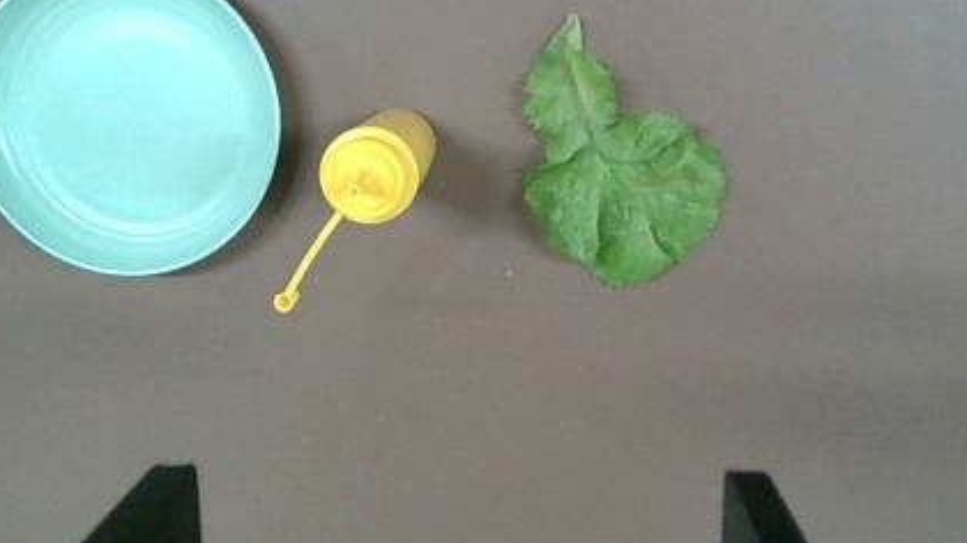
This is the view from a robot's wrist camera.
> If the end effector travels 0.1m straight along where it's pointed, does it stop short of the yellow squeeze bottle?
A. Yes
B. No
A
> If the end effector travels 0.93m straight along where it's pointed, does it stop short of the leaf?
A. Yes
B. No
B
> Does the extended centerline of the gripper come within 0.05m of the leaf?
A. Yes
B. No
B
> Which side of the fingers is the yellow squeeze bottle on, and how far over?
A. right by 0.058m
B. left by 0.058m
B
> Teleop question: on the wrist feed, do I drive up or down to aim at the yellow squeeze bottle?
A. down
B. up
B
